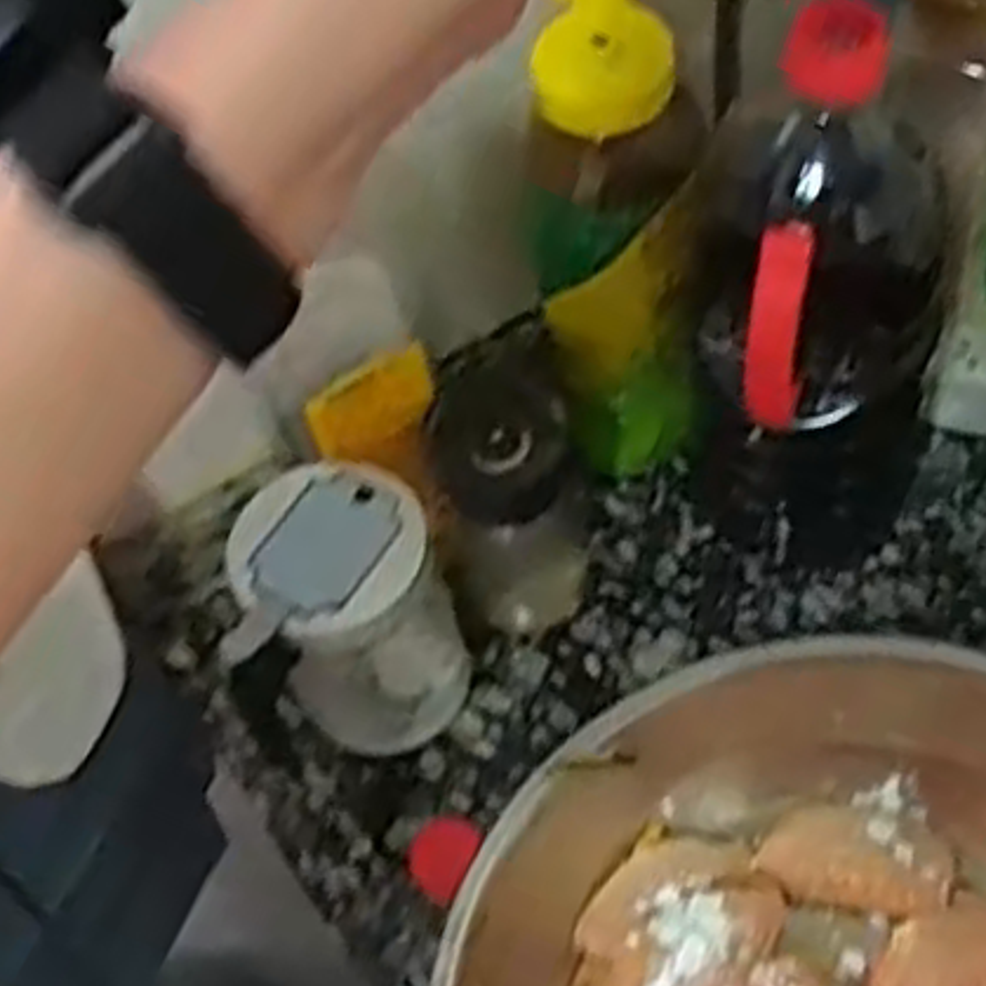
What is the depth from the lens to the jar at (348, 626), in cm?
61.7
